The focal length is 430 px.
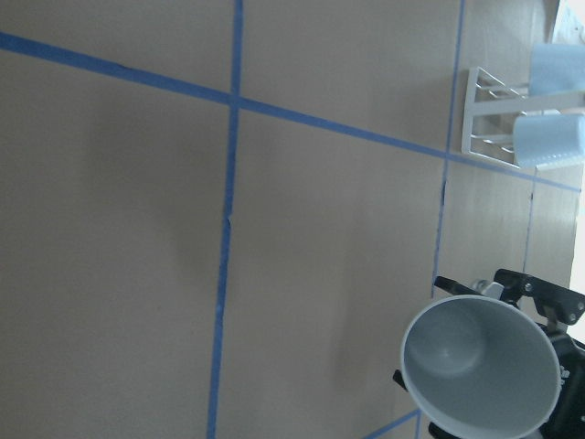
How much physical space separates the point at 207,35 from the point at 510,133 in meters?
0.66

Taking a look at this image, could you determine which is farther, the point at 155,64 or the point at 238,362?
the point at 238,362

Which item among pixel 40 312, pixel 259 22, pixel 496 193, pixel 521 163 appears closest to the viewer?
pixel 40 312

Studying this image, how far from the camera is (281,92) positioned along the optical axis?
410 mm

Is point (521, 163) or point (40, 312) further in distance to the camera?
point (521, 163)

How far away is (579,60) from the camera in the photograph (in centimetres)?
58.4

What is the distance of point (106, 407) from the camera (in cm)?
32.7

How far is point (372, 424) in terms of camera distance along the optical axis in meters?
0.58

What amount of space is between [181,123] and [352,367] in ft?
1.20

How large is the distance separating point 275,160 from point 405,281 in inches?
11.64

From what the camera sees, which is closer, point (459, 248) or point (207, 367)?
point (207, 367)

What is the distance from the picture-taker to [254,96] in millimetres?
389

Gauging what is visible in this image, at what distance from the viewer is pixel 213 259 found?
37.9 centimetres

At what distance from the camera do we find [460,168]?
67.8cm

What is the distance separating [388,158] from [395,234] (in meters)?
0.10

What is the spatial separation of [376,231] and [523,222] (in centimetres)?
52.5

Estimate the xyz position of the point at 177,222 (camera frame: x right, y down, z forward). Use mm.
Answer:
(-95, 1, 351)

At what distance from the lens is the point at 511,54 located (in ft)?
2.51

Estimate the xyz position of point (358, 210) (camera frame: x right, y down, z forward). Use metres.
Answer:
(0.079, -0.014, 0.512)

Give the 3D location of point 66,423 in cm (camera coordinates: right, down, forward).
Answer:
(-16.5, 14.7, 30.7)

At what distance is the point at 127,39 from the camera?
307 millimetres

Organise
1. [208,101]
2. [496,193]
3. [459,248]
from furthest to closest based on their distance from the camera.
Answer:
[496,193] → [459,248] → [208,101]

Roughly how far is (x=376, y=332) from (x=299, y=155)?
272 mm
